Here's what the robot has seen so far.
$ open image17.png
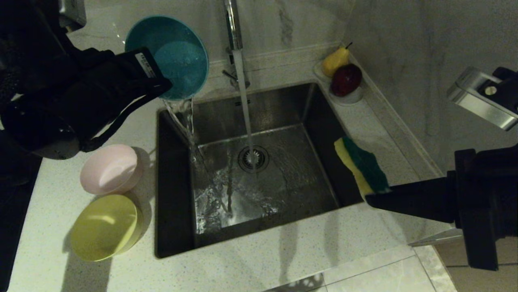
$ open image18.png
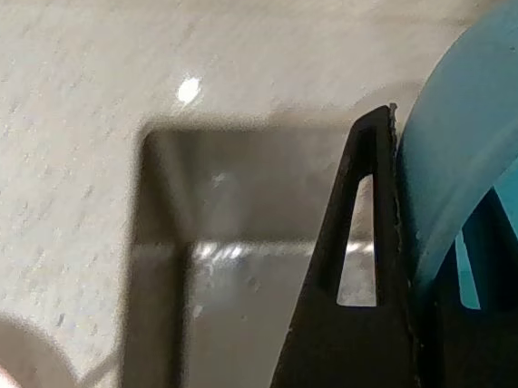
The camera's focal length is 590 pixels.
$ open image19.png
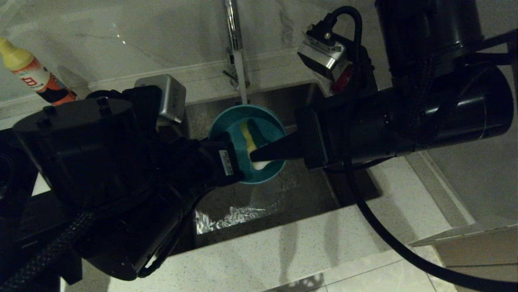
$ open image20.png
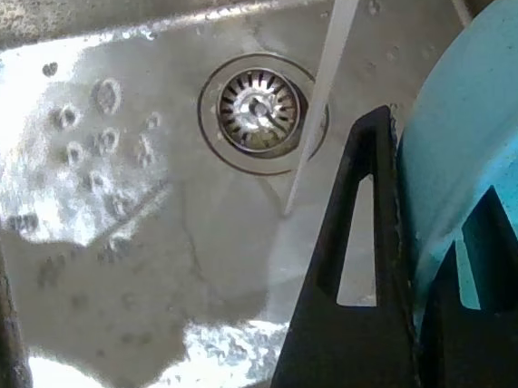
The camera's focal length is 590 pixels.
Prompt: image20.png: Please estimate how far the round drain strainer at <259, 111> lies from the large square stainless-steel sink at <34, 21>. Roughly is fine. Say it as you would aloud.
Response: Nineteen centimetres.

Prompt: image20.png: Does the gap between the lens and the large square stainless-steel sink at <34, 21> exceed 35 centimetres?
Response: Yes.

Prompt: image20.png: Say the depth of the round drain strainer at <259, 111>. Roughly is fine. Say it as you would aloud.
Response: Fifty-three centimetres.

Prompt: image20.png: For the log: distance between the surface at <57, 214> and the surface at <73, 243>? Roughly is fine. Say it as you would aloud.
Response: Three centimetres.

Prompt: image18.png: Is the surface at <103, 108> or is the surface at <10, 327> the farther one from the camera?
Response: The surface at <103, 108>.

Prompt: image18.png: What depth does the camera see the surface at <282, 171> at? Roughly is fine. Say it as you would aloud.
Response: Forty-four centimetres.

